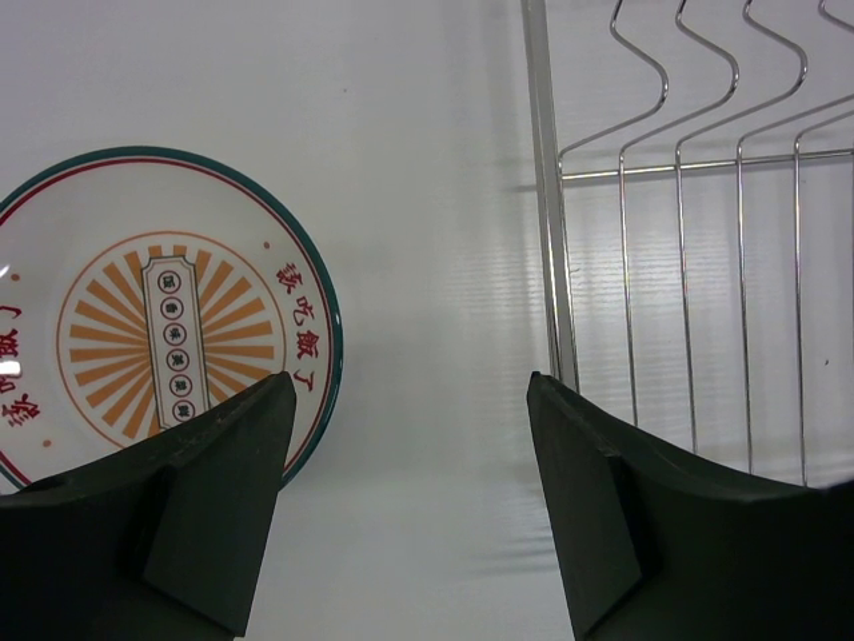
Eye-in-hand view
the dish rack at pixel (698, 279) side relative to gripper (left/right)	right
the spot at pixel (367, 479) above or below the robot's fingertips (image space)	below
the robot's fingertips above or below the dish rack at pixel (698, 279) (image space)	below
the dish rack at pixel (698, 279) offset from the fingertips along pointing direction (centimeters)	12.1
